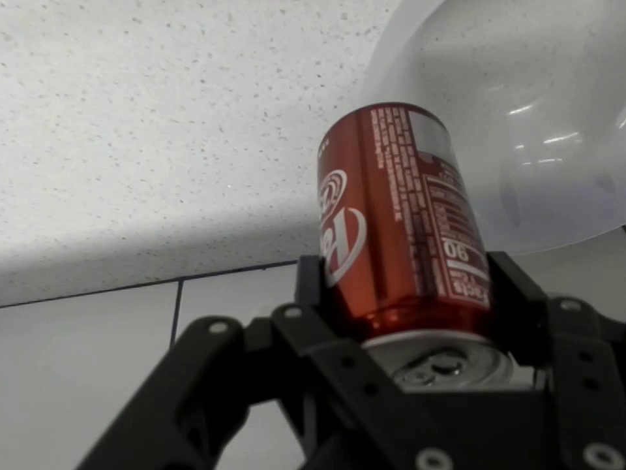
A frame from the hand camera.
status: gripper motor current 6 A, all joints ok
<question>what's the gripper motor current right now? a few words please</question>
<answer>6 A</answer>
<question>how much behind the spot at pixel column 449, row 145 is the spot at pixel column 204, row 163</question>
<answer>167 millimetres</answer>
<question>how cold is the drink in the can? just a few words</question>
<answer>can't tell from a photo</answer>
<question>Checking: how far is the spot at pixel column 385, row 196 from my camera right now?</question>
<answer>153 millimetres</answer>
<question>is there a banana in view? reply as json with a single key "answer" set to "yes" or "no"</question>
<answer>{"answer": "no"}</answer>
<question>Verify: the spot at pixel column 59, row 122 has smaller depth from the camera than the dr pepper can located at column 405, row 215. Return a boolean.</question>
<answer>false</answer>
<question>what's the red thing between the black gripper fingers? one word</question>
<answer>can</answer>
